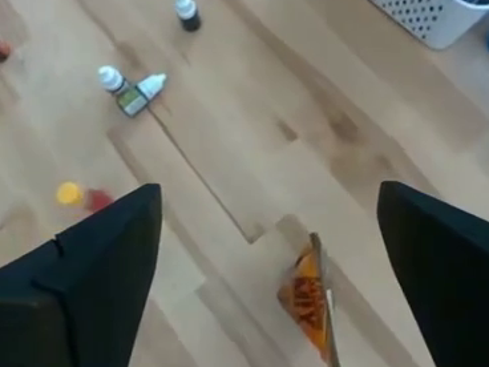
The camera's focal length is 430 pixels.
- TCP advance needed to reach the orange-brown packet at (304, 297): 13.1 centimeters
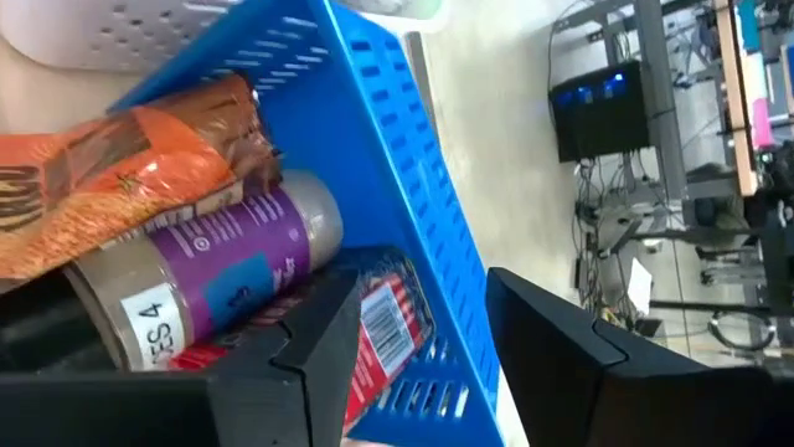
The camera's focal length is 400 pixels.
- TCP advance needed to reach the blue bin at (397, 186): 1.1 centimeters
